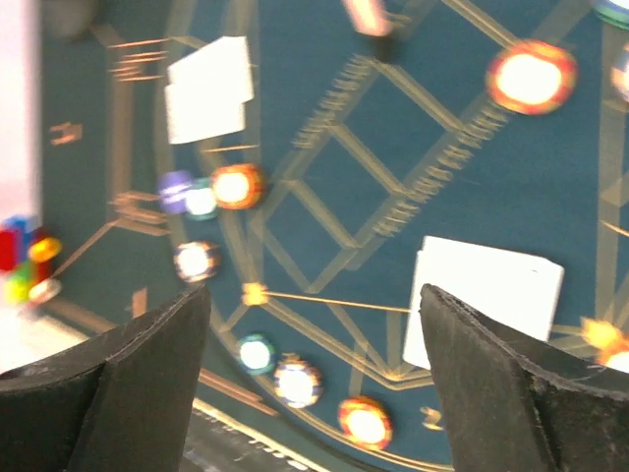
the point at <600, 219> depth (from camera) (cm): 26.5
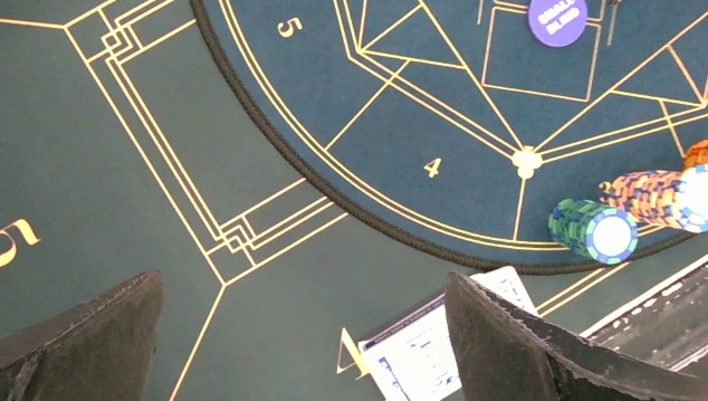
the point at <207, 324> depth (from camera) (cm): 36.3
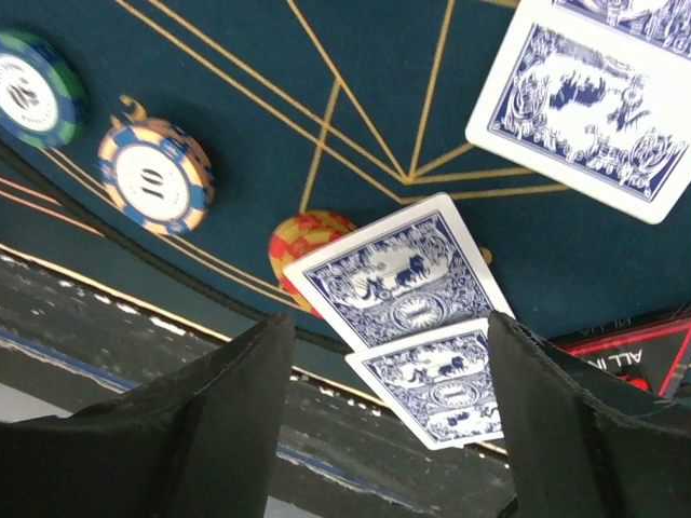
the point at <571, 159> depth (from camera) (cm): 13.2
